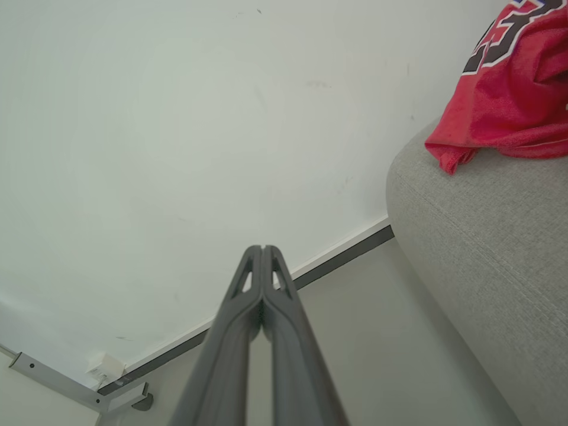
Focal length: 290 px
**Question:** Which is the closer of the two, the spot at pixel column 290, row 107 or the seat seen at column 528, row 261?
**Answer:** The seat seen at column 528, row 261.

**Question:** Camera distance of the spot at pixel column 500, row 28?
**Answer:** Approximately 0.243 m.

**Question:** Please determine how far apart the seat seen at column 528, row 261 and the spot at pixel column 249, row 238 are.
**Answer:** Approximately 0.596 m.

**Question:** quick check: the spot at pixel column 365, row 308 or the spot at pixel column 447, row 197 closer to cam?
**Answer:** The spot at pixel column 447, row 197.

